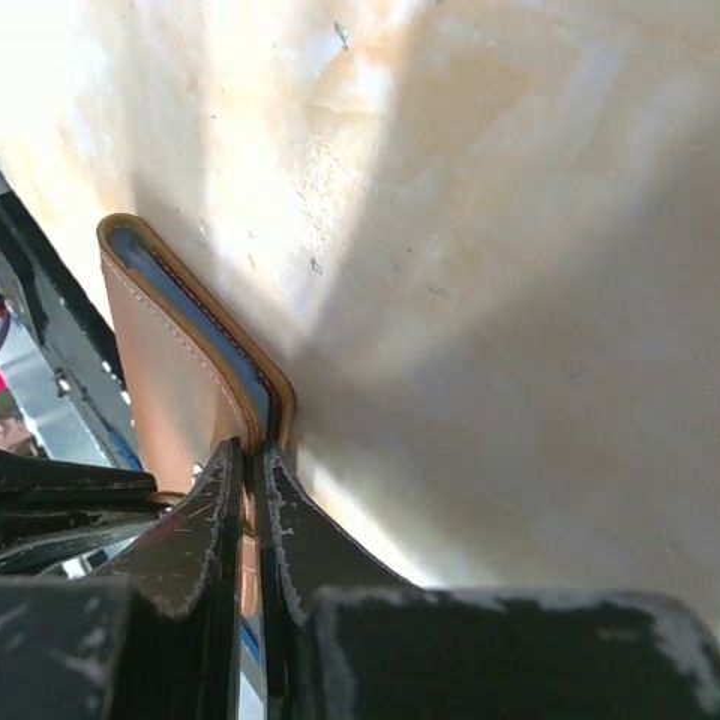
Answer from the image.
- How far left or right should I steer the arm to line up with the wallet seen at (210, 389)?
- Left: 1.0 centimeters
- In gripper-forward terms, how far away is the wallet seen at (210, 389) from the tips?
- 1.4 centimeters
